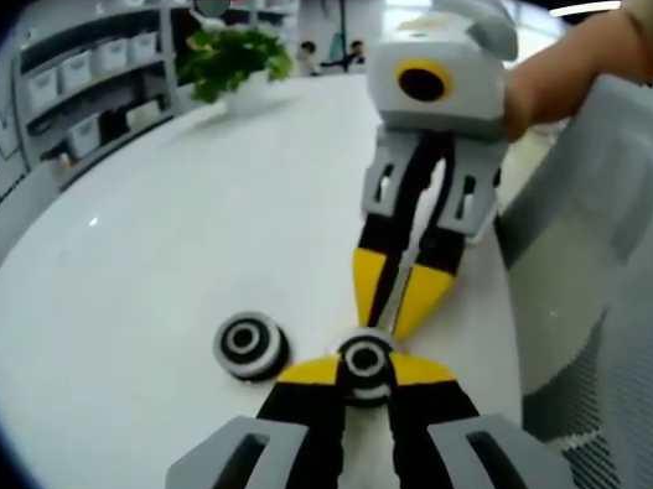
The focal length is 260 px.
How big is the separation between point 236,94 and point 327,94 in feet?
1.122

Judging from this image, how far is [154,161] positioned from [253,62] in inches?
14.56

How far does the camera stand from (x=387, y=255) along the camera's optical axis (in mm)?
146

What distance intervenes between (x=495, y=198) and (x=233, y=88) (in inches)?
29.28

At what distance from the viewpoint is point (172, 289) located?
0.201 meters

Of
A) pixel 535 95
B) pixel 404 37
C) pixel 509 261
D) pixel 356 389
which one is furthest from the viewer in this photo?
pixel 509 261

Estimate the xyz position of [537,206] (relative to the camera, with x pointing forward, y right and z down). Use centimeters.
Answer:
(17.9, 18.8, -3.3)

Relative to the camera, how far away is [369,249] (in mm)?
151

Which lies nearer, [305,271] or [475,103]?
[475,103]

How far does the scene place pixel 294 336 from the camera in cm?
16.1

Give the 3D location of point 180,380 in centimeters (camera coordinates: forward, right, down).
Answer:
(13.8, -9.9, 8.9)

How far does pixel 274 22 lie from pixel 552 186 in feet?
14.235

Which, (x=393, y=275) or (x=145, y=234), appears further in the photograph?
(x=145, y=234)

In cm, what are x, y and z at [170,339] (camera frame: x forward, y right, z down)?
(16.2, -11.8, 7.0)

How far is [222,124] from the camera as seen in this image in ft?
2.178

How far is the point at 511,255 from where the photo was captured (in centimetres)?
20.8

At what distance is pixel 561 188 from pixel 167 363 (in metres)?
0.340

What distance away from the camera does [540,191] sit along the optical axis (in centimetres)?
17.4

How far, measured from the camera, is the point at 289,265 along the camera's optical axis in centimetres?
20.9

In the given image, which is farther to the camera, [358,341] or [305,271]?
[305,271]

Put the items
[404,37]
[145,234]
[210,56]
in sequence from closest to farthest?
[404,37] → [145,234] → [210,56]

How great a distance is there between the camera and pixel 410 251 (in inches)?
8.09

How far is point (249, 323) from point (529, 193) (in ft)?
0.826
